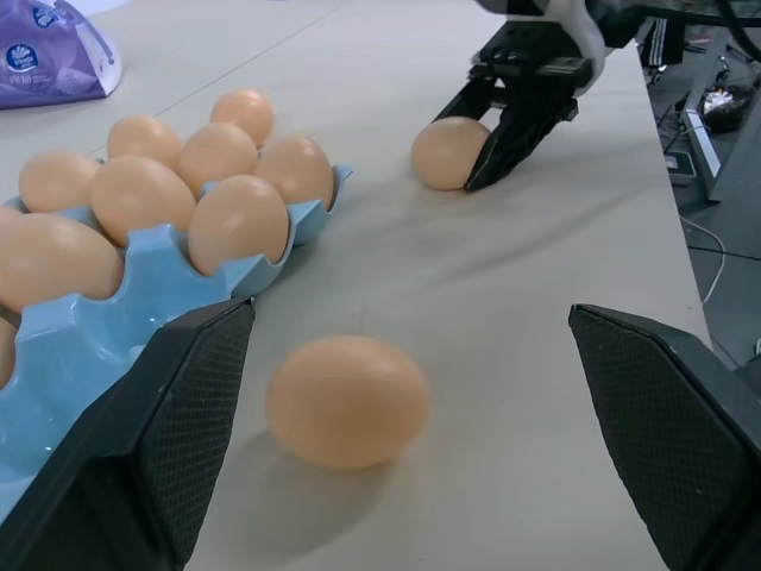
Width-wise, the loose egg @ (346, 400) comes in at 1.9 inches.
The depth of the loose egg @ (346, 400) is 5.3 inches.
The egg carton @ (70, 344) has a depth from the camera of 6.1 inches.
